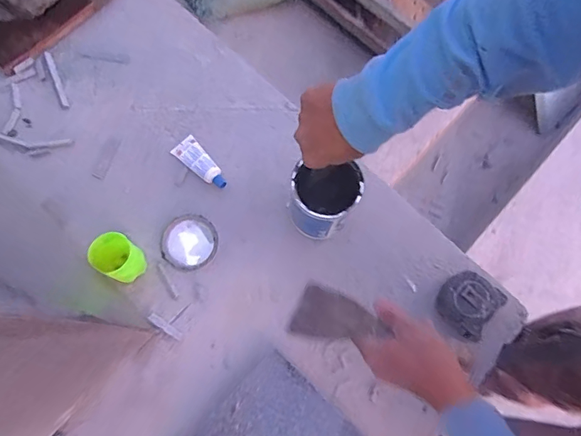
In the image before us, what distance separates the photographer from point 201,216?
2.336ft

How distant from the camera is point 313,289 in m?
0.55

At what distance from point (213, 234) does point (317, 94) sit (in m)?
0.33

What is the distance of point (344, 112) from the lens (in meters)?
0.42

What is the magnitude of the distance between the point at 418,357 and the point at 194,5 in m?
1.70

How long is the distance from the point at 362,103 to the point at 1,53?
72.0 centimetres

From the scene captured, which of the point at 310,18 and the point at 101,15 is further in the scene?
the point at 310,18

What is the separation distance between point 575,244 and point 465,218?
35.0 centimetres

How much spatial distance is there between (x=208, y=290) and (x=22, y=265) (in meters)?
0.27

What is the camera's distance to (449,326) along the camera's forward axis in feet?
2.17

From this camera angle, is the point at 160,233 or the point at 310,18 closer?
the point at 160,233

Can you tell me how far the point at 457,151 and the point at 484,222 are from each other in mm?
276

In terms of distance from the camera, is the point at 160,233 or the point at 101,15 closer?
the point at 160,233

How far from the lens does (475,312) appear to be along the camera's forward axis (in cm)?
64.1

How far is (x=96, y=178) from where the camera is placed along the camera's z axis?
2.410ft

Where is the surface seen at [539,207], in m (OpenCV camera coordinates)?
(0.759, -0.032, 1.347)

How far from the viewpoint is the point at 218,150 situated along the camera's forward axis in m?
0.75

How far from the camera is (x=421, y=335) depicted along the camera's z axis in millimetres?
450

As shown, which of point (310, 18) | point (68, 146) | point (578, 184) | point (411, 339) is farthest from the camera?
point (310, 18)

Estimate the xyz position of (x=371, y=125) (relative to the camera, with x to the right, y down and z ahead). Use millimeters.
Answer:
(75, -86, 408)

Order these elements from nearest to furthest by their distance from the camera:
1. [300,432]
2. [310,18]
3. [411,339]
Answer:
[411,339], [300,432], [310,18]

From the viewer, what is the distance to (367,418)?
62.8 cm

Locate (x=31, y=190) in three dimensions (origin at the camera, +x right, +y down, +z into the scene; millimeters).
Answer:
(-421, -44, 717)
